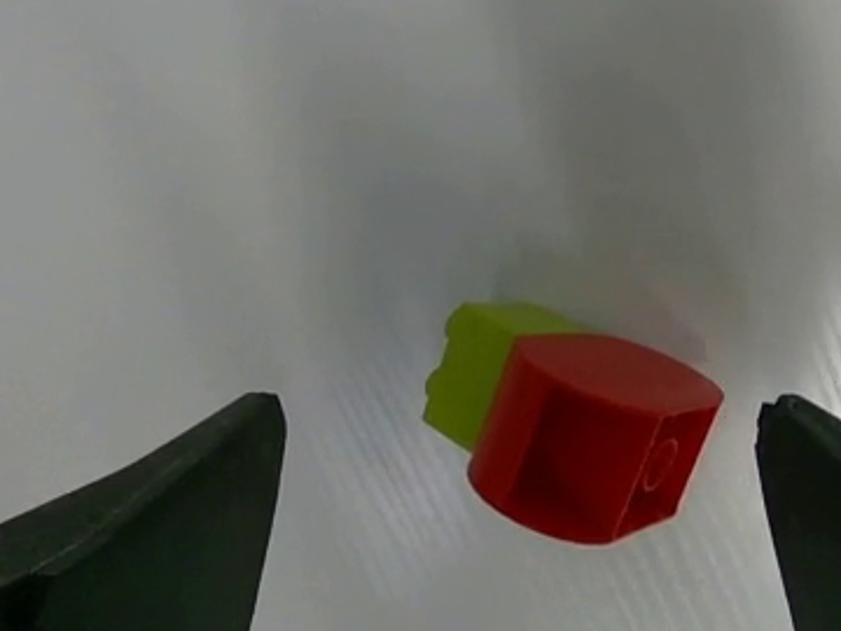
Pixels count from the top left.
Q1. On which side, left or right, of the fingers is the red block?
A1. Right.

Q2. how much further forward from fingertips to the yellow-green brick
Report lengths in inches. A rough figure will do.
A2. 2 in.

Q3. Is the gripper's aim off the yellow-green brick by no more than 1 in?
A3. No.

